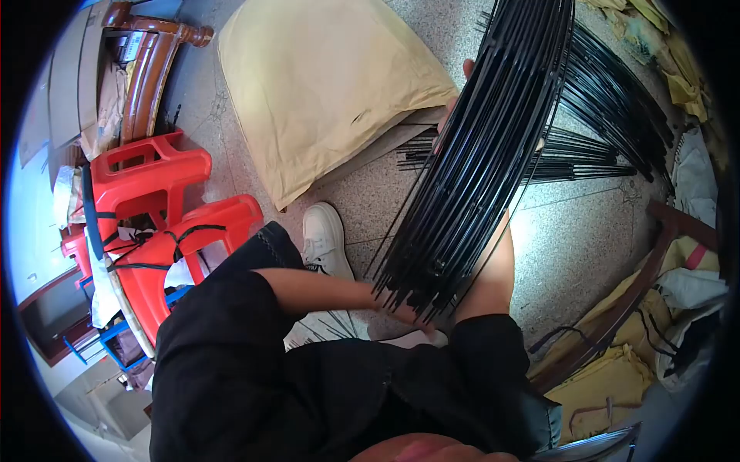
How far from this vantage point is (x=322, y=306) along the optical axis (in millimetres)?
314

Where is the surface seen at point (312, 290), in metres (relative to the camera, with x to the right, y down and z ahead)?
(-0.082, 0.089, 0.302)

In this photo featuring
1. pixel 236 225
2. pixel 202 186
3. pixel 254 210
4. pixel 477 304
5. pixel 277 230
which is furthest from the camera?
pixel 202 186

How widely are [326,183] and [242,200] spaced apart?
31.4 centimetres

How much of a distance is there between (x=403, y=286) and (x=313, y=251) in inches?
11.95

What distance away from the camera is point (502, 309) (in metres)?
0.272

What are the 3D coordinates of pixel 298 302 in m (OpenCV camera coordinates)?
(-0.099, 0.102, 0.290)

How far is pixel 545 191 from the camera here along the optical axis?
41.1 centimetres

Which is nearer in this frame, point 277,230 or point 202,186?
point 277,230

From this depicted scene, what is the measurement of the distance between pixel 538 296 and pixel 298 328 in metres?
0.787

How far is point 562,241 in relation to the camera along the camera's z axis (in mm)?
428

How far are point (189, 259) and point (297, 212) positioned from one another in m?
0.549

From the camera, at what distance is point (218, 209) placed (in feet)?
1.880

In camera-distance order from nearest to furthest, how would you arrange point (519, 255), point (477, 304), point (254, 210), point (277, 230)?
1. point (477, 304)
2. point (277, 230)
3. point (519, 255)
4. point (254, 210)

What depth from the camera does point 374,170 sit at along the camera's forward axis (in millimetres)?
520

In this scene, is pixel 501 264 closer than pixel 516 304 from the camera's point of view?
Yes

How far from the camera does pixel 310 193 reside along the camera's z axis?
0.590 metres

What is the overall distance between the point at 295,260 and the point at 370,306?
7.02 inches

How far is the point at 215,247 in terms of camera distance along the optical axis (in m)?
0.886

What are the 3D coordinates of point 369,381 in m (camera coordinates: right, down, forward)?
(-0.004, 0.137, 0.175)

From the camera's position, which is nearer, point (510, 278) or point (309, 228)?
point (510, 278)

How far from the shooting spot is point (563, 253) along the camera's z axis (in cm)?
43.1

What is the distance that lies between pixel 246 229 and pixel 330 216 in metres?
0.266
